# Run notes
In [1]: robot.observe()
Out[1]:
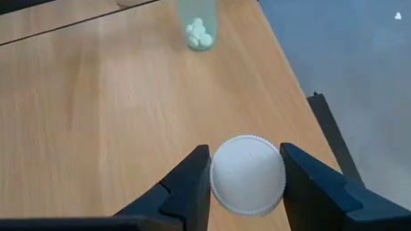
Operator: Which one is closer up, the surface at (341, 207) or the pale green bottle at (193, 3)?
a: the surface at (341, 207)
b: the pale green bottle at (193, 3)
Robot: a
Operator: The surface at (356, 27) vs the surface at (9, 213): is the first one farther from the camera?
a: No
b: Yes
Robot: b
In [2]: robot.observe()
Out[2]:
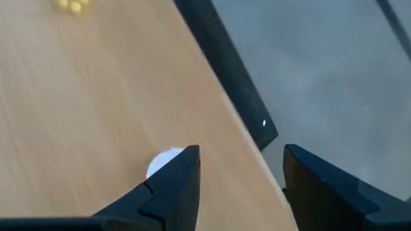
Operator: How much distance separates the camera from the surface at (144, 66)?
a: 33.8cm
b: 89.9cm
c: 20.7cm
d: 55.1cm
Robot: c
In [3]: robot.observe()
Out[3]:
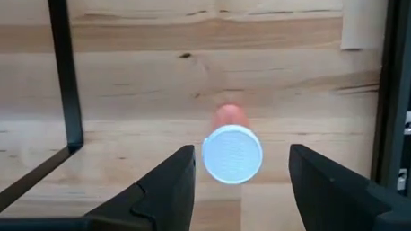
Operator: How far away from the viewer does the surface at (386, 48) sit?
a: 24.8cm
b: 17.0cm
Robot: b
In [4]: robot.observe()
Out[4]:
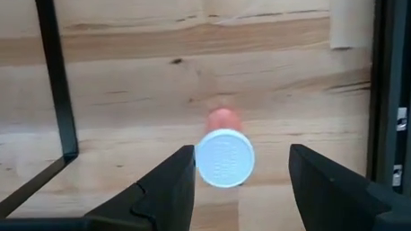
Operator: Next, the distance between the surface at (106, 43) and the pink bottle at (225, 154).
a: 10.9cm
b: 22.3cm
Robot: a
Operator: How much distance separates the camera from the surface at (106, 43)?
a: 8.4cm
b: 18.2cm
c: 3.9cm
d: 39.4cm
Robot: b
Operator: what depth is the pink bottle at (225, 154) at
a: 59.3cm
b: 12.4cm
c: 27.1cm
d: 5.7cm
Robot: b
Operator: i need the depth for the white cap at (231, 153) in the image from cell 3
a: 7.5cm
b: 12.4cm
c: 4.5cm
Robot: b
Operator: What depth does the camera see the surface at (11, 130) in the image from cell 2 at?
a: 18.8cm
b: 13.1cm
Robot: a
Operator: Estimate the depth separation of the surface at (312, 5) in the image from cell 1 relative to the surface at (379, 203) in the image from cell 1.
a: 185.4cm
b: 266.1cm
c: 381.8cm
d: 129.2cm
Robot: d
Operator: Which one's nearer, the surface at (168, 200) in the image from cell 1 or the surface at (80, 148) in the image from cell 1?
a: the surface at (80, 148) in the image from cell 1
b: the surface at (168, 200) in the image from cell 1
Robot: b
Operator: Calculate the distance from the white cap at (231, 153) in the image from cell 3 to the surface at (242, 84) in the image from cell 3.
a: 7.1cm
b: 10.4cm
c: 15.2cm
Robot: a
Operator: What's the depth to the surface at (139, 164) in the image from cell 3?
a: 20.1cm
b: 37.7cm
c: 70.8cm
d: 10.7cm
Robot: a
